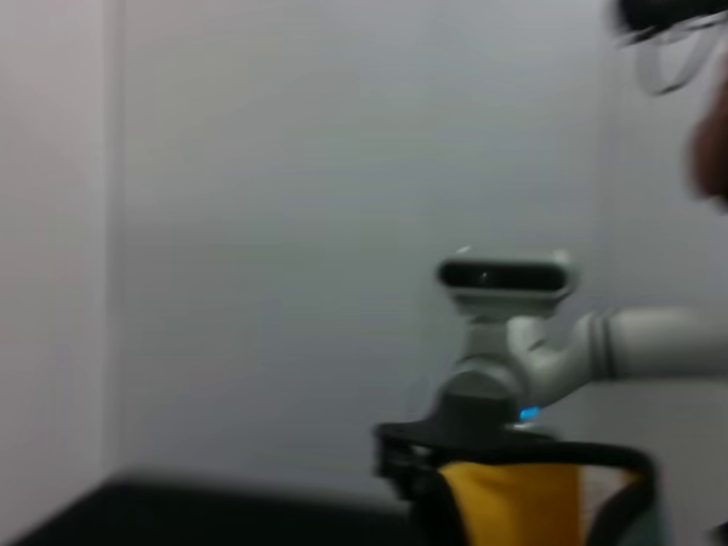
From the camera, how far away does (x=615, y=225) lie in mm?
955

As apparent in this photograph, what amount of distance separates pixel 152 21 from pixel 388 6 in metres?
0.29

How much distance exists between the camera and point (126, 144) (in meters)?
0.90

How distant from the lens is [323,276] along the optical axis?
0.92m

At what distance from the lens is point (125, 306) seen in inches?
35.80

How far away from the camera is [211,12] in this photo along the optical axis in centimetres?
90.0

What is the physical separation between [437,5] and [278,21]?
19.8 cm

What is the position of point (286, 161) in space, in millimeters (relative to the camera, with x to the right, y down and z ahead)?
(-95, -138, 915)

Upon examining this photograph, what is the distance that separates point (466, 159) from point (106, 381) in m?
0.53

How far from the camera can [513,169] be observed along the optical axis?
37.29 inches

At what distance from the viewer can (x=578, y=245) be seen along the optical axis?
3.136ft

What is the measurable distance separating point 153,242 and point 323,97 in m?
0.28

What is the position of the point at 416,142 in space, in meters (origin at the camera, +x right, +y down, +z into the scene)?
(0.066, -0.164, 0.932)

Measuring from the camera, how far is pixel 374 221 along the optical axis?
92.7cm

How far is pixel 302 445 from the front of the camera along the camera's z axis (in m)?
0.92

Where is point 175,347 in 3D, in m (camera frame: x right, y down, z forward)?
(-0.234, 0.093, 0.913)

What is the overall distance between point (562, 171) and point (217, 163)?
43.4cm

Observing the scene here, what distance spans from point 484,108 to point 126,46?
17.48 inches
